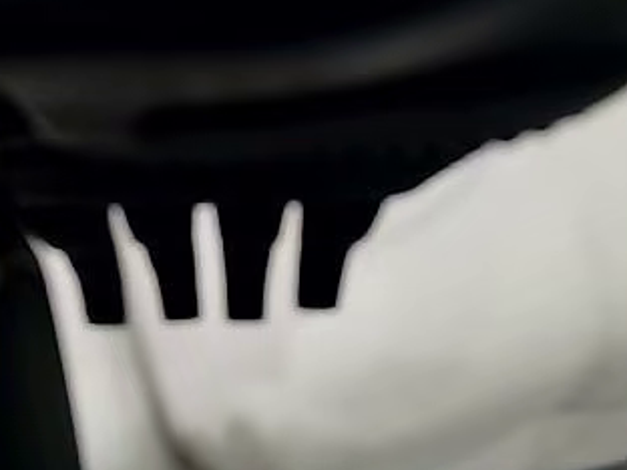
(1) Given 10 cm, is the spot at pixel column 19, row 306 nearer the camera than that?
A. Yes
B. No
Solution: A.
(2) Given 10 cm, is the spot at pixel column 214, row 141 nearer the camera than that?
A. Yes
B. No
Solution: A.
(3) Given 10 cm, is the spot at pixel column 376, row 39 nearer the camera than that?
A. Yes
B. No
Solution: A.
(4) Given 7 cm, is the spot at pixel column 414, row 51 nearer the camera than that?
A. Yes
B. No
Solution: A.
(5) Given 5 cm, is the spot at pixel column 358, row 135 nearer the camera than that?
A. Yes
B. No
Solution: B.
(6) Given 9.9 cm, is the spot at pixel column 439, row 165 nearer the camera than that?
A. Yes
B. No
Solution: A.
